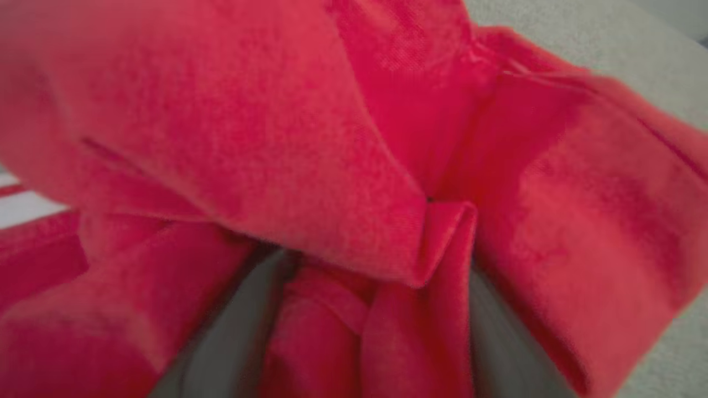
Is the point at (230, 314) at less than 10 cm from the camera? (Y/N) Y.
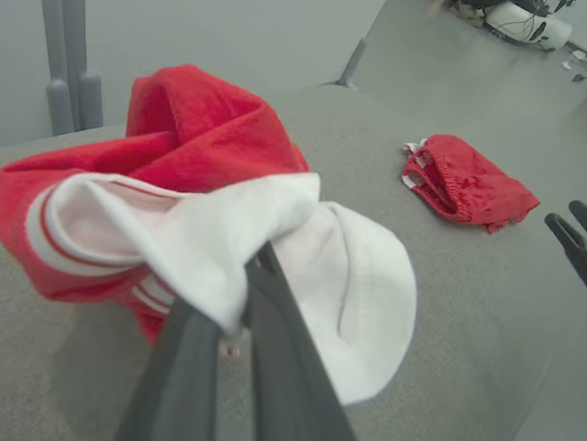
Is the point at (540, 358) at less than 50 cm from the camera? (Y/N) Y.
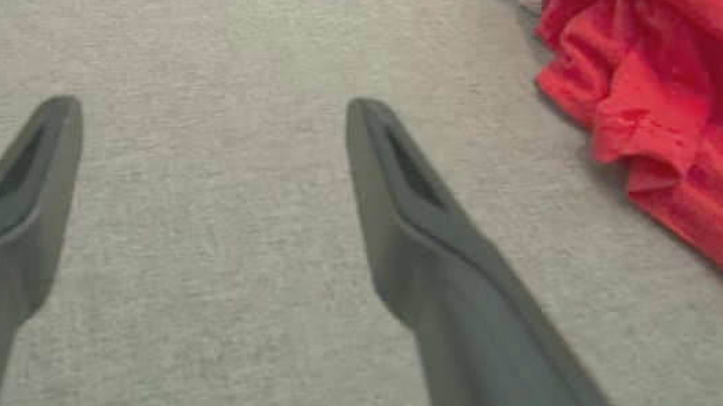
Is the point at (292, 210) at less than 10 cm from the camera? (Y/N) N.
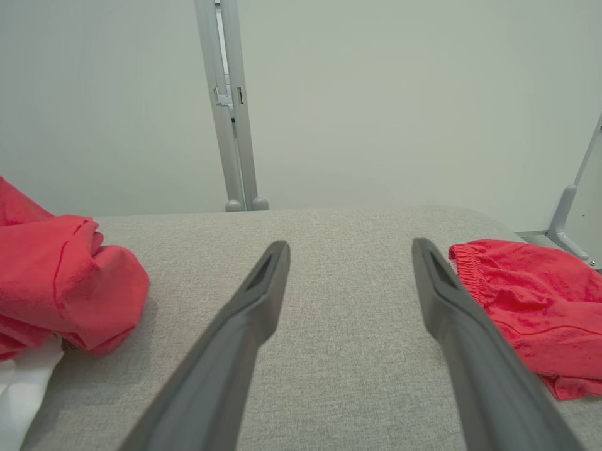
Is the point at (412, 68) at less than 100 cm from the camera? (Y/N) Y.
